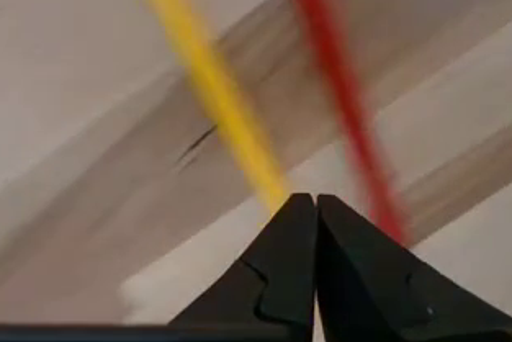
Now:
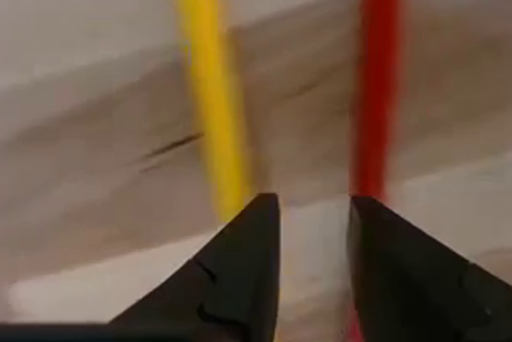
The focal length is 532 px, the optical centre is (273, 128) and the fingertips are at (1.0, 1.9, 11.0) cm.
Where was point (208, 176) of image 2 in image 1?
[233, 154]
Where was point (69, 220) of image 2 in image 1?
[146, 219]
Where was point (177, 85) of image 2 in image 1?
[188, 94]
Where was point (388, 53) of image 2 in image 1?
[326, 20]
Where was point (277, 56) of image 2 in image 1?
[249, 50]
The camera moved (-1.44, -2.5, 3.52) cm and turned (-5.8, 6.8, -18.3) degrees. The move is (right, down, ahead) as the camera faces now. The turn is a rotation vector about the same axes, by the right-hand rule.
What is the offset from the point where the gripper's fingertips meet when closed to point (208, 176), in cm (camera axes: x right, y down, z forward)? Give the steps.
Same point in image 1: (233, 154)
Lens distortion: small
Corrected for the turn = (233, 154) rotated by (5.8, -6.8, 18.3) degrees = (172, 77)
Shift in y = 77 - 176 = -99 px
Pixels from centre = 77 - 128 = -51 px
Depth = (focal length * move down - pixels from centre * move ahead) / shift = (532 * (-2.5) - (-51) * 3.52) / (-99) = (-1330 - (-179.52)) / (-99) = -1150.48 / (-99) = 11.6 cm
Right of the camera = (x - centre x) * depth / focal length = (208 - 273) * 11.6 / 532 = -1.4 cm
Down from the camera = (y - centre y) * depth / focal length = (176 - 128) * 11.6 / 532 = 1.0 cm
From the fingertips = (right, down, depth) - fingertips = (-1.4, 1.0, 11.6) - (1.0, 1.9, 11.0) = (-2.4, -0.9, 0.6) cm
Between the fingers? maybe
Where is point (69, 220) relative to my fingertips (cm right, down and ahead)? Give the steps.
Same point in image 1: (146, 219)
Lens distortion: small
Corrected for the turn = (146, 219) rotated by (5.8, -6.8, 18.3) degrees = (65, 112)
Shift in y = 112 - 220 = -108 px
Pixels from centre = 112 - 128 = -16 px
Depth = (focal length * move down - pixels from centre * move ahead) / shift = (532 * (-2.5) - (-16) * 3.52) / (-108) = (-1330 - (-56.32)) / (-108) = -1273.68 / (-108) = 11.8 cm
Right of the camera = (x - centre x) * depth / focal length = (69 - 273) * 11.8 / 532 = -4.5 cm
Down from the camera = (y - centre y) * depth / focal length = (220 - 128) * 11.8 / 532 = 2.0 cm
From the fingertips = (right, down, depth) - fingertips = (-4.5, 2.0, 11.8) - (1.0, 1.9, 11.0) = (-5.5, 0.1, 0.8) cm
Between the fingers? no
